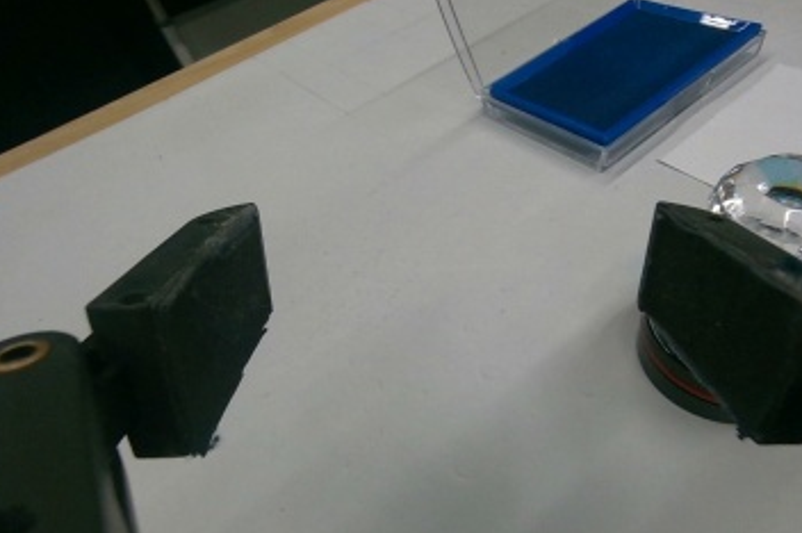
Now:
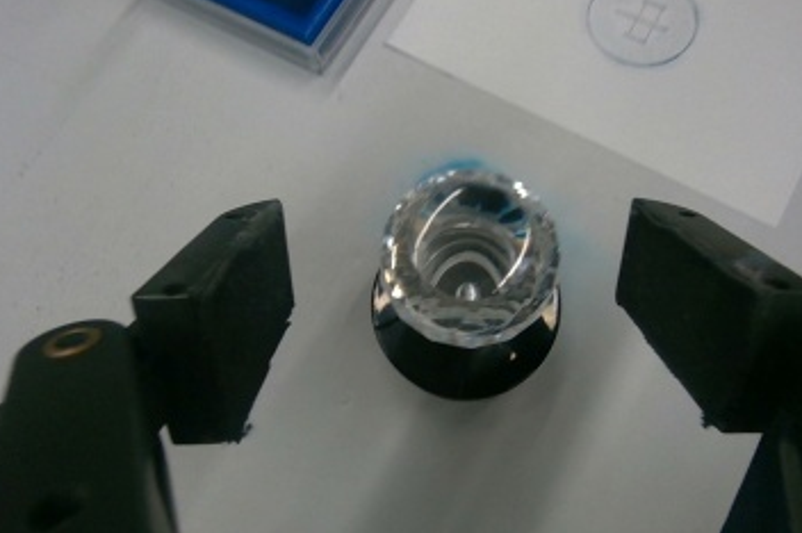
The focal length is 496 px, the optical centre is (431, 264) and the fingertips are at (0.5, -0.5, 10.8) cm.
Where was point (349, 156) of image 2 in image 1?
[618, 224]
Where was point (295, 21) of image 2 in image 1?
[597, 130]
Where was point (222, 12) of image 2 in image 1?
[540, 123]
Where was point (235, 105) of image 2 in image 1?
[531, 181]
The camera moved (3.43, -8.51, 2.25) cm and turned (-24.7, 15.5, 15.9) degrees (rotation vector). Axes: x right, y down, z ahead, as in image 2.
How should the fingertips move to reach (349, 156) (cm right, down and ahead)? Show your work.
Same point in image 1: (618, 224)
Lens distortion: small
Without the rotation = (618, 224) rotated by (24.7, -15.5, -15.9) degrees = (441, -41)
Disparity in y = -41 - 156 = -197 px
Pixels from centre = -41 - 264 = -305 px
Depth = (focal length × move down - pixels from centre × move ahead) / disparity = (496 × (-8.51) - (-305) × 2.25) / (-197) = (-4220.96 - (-686.25)) / (-197) = -3534.71 / (-197) = 17.9 cm
Right of the camera = (x - centre x) × depth / focal length = (349 - 431) × 17.9 / 496 = -3.0 cm
Down from the camera = (y - centre y) × depth / focal length = (156 - 264) × 17.9 / 496 = -3.9 cm
From the fingertips = (right, down, depth) - fingertips = (-3.0, -3.9, 17.9) - (0.5, -0.5, 10.8) = (-3.5, -3.4, 7.1) cm
Would closing now pinch that exact spot? no
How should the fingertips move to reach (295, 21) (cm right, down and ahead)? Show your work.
Same point in image 1: (597, 130)
Lens distortion: small
Without the rotation = (597, 130) rotated by (24.7, -15.5, -15.9) degrees = (395, -167)
Disparity in y = -167 - 21 = -188 px
Pixels from centre = -167 - 264 = -431 px
Depth = (focal length × move down - pixels from centre × move ahead) / disparity = (496 × (-8.51) - (-431) × 2.25) / (-188) = (-4220.96 - (-969.75)) / (-188) = -3251.21 / (-188) = 17.3 cm
Right of the camera = (x - centre x) × depth / focal length = (295 - 431) × 17.3 / 496 = -4.7 cm
Down from the camera = (y - centre y) × depth / focal length = (21 - 264) × 17.3 / 496 = -8.5 cm
From the fingertips = (right, down, depth) - fingertips = (-4.7, -8.5, 17.3) - (0.5, -0.5, 10.8) = (-5.2, -8.0, 6.5) cm
Would closing now pinch that exact spot? no
